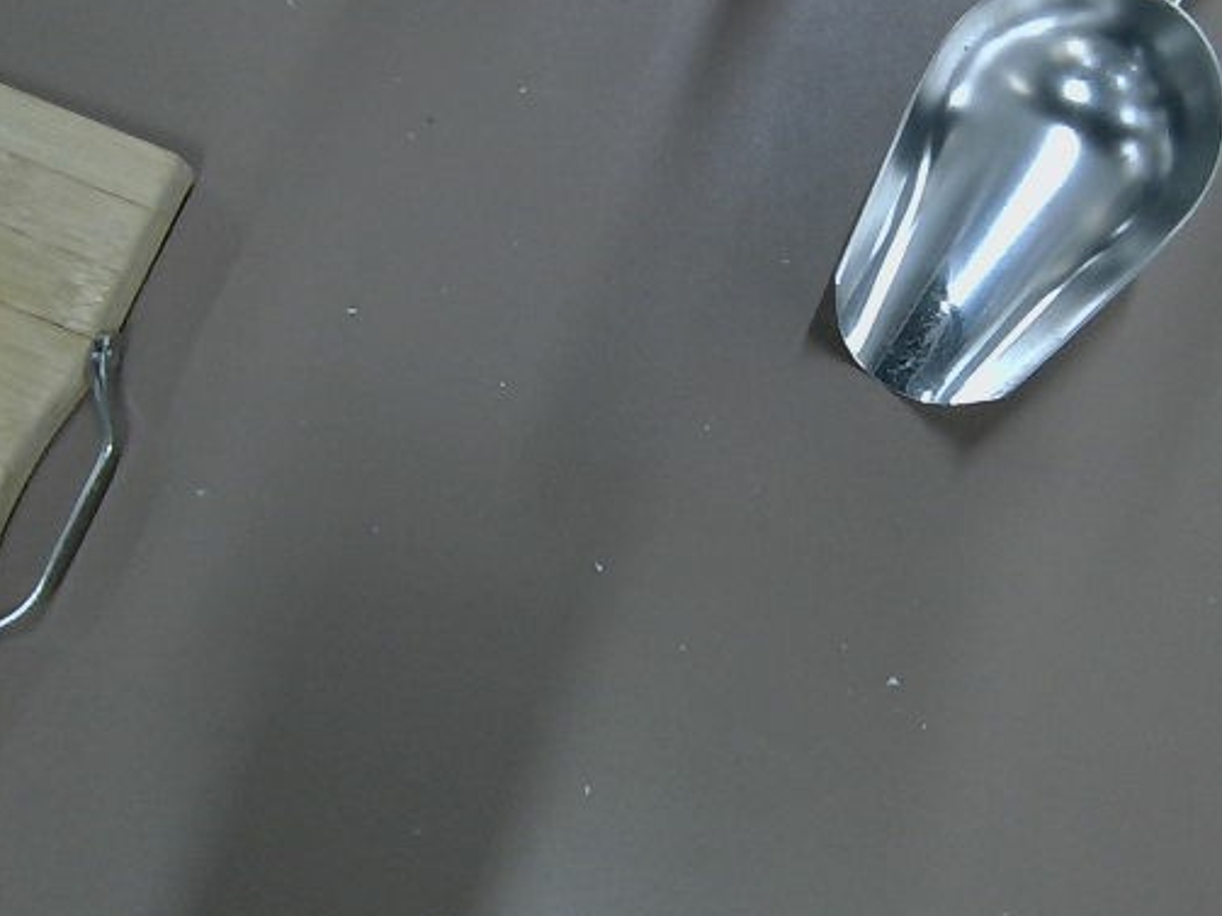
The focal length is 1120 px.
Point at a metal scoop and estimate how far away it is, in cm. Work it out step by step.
Location: (1031, 222)
Opposite edges: (957, 19), (1215, 174)
Size in the image = √((1215 − 957)² + (174 − 19)²) = 301 px
Real size ≈ 9.6 cm
Distance from the camera = focal length × real size / size in the image = 1120 × 9.6 / 301 = 35.7 cm
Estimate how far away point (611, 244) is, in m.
0.386
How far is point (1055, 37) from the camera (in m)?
0.369
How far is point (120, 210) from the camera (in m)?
0.358
